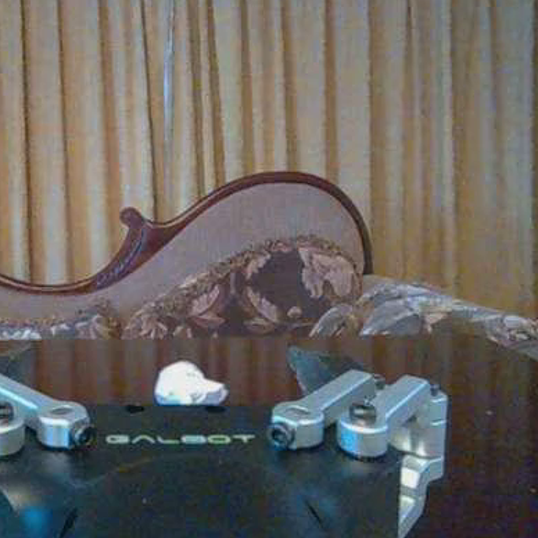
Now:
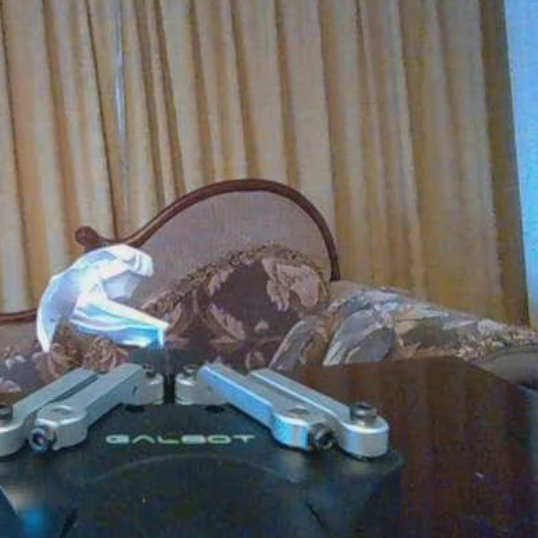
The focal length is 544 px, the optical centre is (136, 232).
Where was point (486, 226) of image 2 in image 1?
[523, 232]
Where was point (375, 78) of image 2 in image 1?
[420, 79]
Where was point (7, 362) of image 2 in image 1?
[52, 329]
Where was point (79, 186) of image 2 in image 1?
[123, 170]
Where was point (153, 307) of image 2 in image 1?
[192, 286]
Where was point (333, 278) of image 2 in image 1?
[366, 271]
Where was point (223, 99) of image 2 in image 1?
[268, 92]
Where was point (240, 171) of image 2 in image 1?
[280, 163]
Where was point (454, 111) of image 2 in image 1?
[499, 116]
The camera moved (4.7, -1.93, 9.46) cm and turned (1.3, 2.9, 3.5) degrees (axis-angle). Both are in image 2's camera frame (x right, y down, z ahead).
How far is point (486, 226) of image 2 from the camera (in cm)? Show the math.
In image 1: (523, 232)
Lens distortion: small
Without the rotation = (523, 232) rotated by (-1.3, -2.9, -3.5) degrees = (483, 222)
Shift in y = 222 - 226 = -4 px, too small to triangulate
Depth by eye ≈ 229.3 cm
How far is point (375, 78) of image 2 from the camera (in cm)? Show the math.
In image 1: (420, 79)
Lens distortion: small
Without the rotation = (420, 79) rotated by (-1.3, -2.9, -3.5) degrees = (375, 80)
Shift in y = 80 - 78 = 2 px, too small to triangulate
Depth by eye ≈ 229.2 cm
